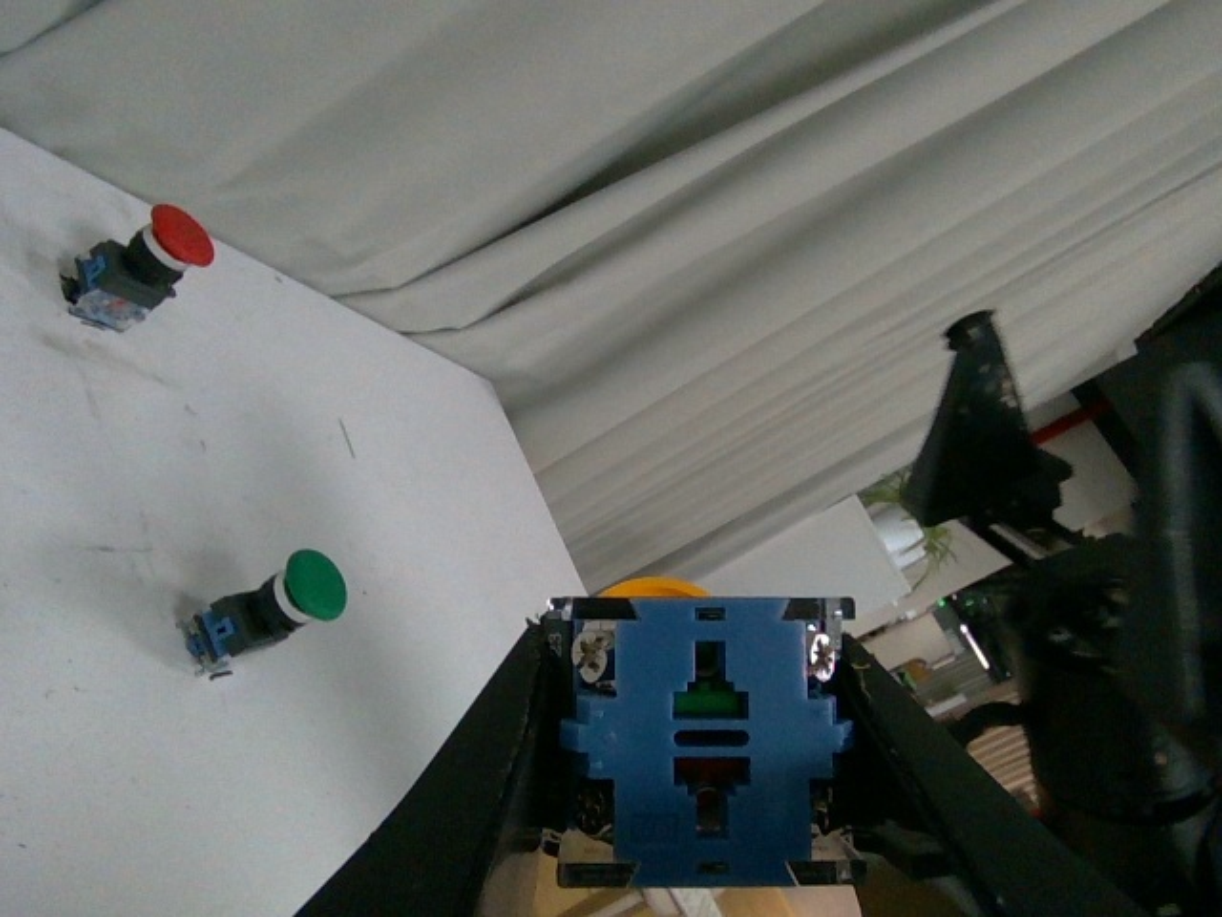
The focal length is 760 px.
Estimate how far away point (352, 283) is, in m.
0.680
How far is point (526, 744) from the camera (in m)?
0.074
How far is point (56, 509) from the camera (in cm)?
34.8
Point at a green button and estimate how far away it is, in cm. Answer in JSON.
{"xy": [316, 587], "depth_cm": 36.9}
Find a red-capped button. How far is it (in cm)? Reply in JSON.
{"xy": [184, 239], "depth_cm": 41.1}
